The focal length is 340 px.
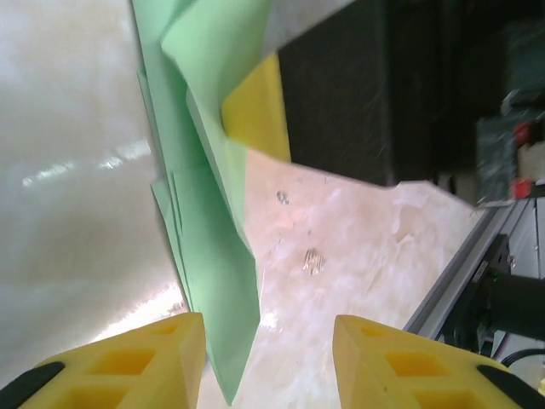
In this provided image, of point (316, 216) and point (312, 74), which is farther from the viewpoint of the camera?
point (316, 216)

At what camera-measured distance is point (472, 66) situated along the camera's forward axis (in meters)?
0.08

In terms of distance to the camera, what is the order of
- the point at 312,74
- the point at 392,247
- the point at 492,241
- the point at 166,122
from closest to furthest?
1. the point at 312,74
2. the point at 166,122
3. the point at 392,247
4. the point at 492,241

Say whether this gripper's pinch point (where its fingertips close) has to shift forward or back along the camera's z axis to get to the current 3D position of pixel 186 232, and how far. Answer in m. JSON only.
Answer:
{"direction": "forward", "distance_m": 0.037}

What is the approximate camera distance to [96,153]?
0.355 feet

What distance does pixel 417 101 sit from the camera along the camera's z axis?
0.09 m

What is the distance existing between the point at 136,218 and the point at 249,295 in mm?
63

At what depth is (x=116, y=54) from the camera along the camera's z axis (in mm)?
111

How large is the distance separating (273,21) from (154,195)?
0.331ft

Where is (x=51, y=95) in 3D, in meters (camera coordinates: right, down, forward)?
(-0.064, -0.034, 0.099)

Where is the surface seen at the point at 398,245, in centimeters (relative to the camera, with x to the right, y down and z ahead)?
(9.7, 2.8, 24.6)

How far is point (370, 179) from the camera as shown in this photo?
0.10 meters

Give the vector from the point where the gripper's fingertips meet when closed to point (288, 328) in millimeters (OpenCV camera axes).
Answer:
(10, 28, 77)

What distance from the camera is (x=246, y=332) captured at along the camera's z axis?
151 mm

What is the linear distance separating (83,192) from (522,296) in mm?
390

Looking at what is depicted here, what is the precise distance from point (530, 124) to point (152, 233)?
114 mm

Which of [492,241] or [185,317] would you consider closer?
[185,317]

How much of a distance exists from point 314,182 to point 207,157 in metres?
0.07

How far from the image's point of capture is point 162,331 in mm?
79

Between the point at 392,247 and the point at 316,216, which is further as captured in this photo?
the point at 392,247

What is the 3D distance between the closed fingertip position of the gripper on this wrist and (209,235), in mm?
55

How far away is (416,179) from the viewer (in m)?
0.10

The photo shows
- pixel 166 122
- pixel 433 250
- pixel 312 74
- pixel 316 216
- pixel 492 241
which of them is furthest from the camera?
pixel 492 241

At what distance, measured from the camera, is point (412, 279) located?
26.5 cm

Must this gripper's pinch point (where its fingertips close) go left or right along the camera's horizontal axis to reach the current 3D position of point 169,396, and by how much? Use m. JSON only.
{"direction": "left", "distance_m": 0.020}

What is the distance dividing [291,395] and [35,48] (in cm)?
18.3

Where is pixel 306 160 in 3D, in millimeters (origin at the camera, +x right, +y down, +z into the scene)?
(12, -14, 101)
